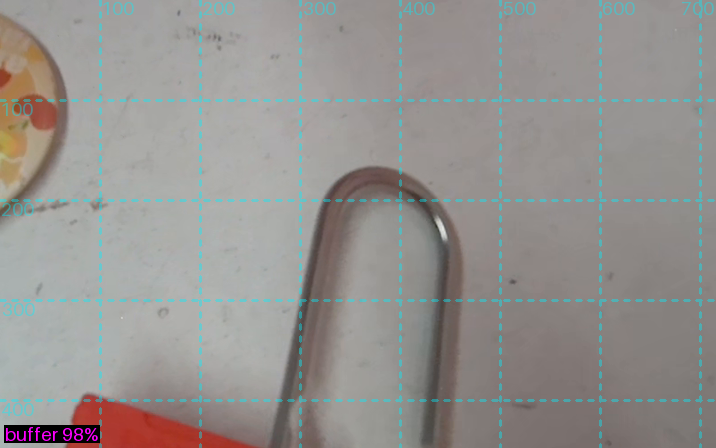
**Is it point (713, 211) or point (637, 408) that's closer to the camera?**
point (637, 408)

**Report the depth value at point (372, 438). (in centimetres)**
11.1cm

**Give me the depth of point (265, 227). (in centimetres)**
12.2cm

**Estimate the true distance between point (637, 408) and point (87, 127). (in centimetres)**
11.8cm

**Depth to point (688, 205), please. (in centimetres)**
14.9cm

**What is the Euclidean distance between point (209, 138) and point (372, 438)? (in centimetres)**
6.5cm

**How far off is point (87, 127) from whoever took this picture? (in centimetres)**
12.1cm

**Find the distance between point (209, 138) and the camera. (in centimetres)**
12.7cm

